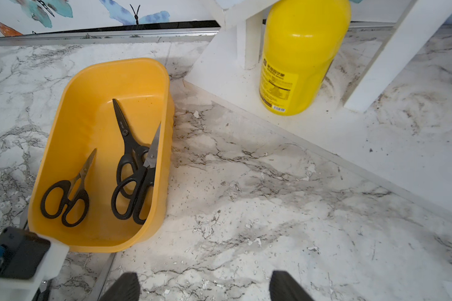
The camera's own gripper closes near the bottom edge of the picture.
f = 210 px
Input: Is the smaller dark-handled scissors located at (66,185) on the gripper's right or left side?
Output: left
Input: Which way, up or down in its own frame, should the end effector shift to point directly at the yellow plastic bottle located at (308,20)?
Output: up
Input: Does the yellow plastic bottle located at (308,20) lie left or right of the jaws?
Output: right
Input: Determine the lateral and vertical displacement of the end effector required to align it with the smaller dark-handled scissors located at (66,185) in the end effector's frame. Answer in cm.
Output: 18.0 cm to the left, 5.6 cm down
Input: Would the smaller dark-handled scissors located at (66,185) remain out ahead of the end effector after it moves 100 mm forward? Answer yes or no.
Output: yes
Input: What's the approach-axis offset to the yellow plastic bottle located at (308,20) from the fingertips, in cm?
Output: 15.2 cm
